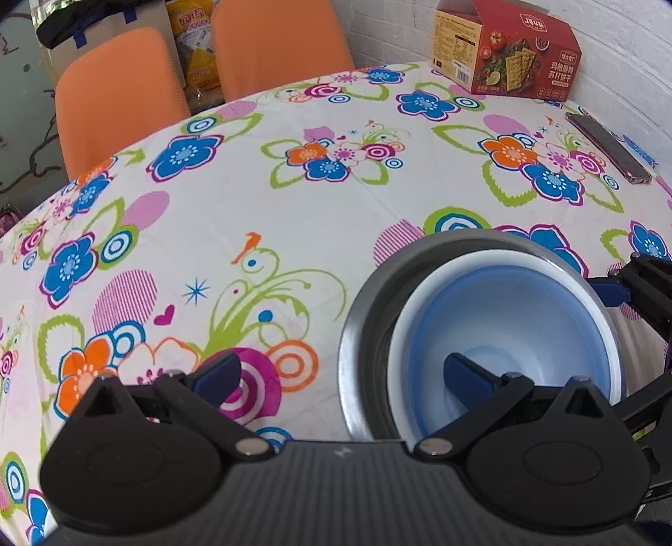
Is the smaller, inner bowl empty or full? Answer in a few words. It looks empty
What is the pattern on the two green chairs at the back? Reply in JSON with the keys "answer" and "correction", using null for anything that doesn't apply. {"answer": null, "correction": "The two chairs at the back are orange, not green, and they look plain."}
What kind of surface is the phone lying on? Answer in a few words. A table with a patterned cloth
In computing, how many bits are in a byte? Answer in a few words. Eight bits
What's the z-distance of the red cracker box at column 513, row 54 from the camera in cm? 30.3 cm
